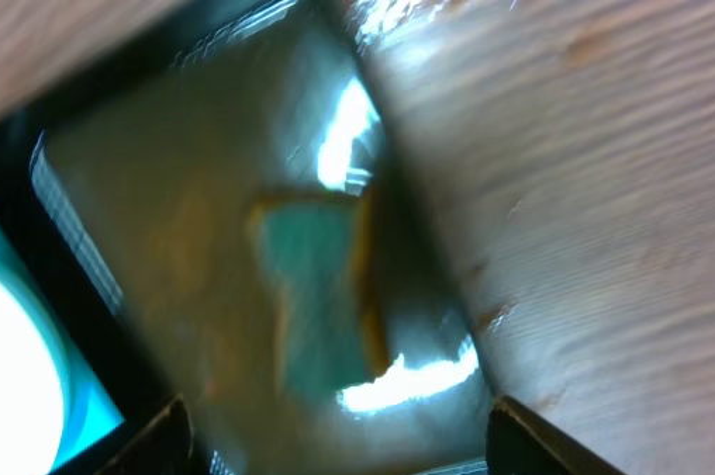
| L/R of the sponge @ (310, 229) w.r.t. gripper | Left. |
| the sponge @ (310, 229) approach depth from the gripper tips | 0.134 m. |
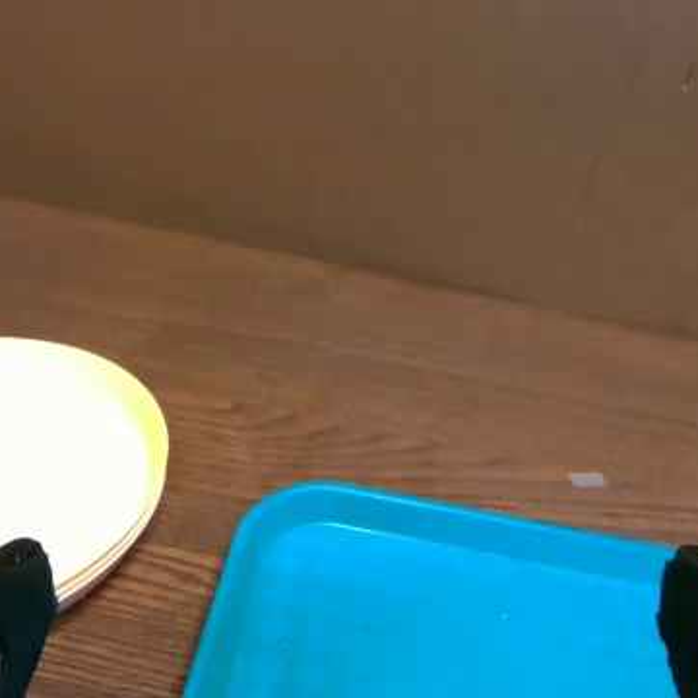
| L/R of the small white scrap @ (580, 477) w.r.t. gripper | Right. |
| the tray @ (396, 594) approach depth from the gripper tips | 0.142 m. |
